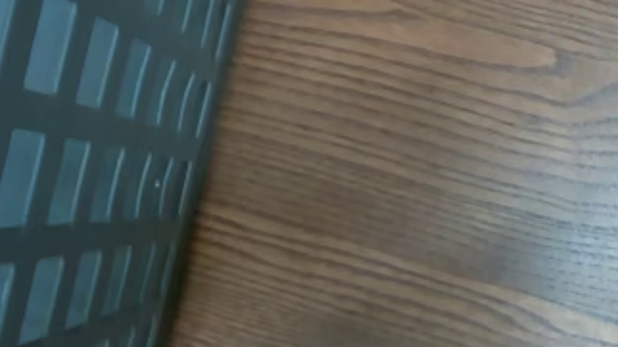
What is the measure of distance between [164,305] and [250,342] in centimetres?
4.9

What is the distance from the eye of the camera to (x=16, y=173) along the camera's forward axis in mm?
179

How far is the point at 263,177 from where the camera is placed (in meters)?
0.335

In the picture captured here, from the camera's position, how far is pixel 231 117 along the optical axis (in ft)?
1.119

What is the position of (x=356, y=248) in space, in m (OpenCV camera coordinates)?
(0.025, 0.038, 0.320)

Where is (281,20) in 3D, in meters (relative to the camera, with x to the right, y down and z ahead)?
(-0.012, -0.079, 0.338)

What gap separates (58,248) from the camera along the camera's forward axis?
20.5 cm

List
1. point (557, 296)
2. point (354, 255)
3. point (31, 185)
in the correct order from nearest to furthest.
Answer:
1. point (31, 185)
2. point (557, 296)
3. point (354, 255)

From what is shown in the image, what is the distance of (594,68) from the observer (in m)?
0.295

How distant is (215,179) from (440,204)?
118mm

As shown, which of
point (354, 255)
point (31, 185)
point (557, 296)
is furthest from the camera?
point (354, 255)

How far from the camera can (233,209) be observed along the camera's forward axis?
1.108ft

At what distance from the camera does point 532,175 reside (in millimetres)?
299

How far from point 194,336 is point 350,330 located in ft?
0.272

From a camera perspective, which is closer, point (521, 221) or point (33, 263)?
point (33, 263)

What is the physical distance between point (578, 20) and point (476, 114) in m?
0.069

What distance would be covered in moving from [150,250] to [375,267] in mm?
107

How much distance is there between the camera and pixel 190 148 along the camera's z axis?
0.977ft

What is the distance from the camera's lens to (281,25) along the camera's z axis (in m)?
0.337

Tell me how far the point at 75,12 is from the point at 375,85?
0.164 m

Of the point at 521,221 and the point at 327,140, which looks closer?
the point at 521,221

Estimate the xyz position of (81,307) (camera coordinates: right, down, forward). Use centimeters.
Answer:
(-7.6, 4.7, 22.8)

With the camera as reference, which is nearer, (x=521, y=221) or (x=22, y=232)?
(x=22, y=232)
